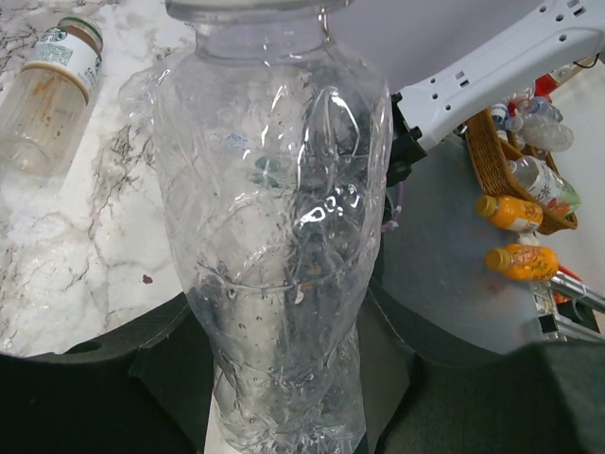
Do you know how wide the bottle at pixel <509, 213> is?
6.2 centimeters.
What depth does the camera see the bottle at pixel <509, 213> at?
68.4 centimeters.
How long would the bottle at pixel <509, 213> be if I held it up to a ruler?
12.3 centimeters.
